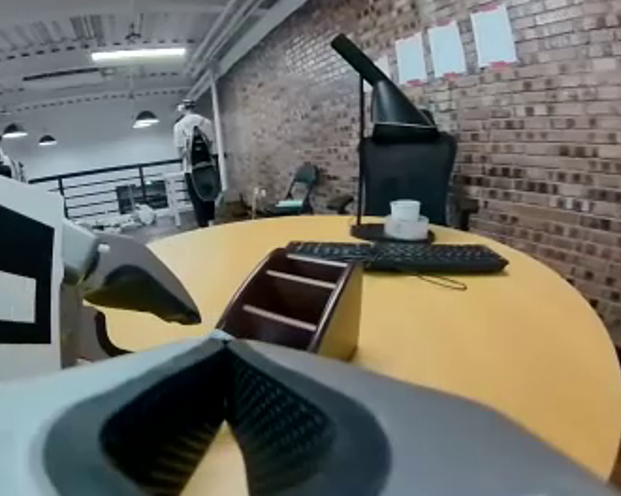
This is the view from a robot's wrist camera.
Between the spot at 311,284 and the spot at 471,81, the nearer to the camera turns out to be the spot at 311,284.
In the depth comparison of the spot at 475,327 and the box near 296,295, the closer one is the box near 296,295.
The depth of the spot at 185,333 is 38 cm.
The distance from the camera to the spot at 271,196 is 371 cm.
